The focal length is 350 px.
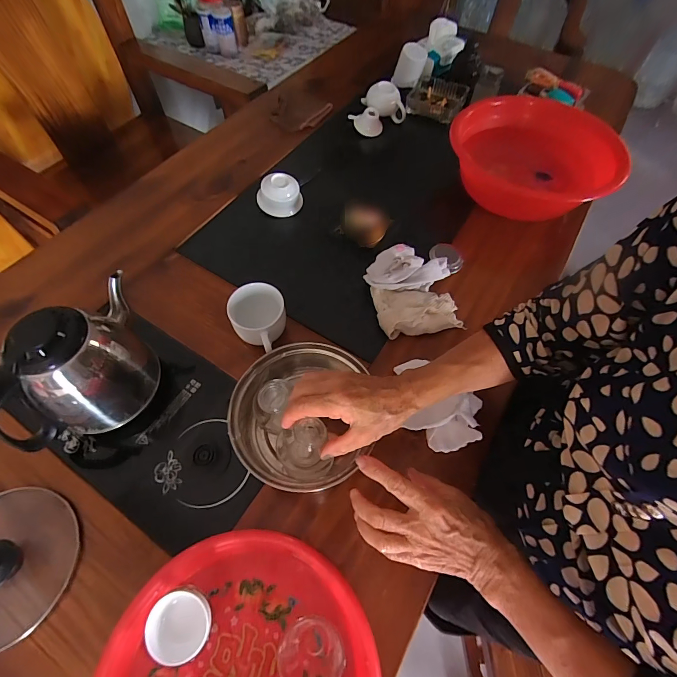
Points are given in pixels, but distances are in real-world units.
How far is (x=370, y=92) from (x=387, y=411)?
775mm

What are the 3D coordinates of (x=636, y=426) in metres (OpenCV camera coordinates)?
(0.197, 0.058, 0.233)

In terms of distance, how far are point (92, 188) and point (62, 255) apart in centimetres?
81.8

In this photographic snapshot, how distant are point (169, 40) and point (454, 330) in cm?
149.1

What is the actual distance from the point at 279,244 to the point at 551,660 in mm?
605

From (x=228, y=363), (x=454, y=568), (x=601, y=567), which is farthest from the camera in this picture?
(x=228, y=363)

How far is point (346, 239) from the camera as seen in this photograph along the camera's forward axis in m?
0.63

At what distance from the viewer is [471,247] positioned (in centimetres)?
62.4

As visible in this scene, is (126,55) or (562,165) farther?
(126,55)

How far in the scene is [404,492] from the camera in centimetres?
32.9

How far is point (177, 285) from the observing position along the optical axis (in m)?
0.56

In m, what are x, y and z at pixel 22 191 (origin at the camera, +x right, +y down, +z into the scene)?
(-0.698, -0.324, 0.781)

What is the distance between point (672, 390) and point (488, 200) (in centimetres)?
48.0

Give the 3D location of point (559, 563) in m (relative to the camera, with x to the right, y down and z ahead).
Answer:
(0.205, 0.209, 0.328)

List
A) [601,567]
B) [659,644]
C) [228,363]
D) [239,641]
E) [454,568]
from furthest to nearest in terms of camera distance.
[228,363] → [239,641] → [454,568] → [601,567] → [659,644]

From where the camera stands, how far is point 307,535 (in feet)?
1.34

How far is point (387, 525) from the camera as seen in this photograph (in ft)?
1.08

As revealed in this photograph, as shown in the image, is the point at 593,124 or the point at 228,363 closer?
the point at 228,363

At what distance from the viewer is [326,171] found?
2.417 ft

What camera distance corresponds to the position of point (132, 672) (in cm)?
33.0

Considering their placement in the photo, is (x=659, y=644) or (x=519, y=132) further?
(x=519, y=132)

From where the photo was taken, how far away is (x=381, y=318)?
52.8 centimetres

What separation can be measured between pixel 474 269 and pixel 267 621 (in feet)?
1.87
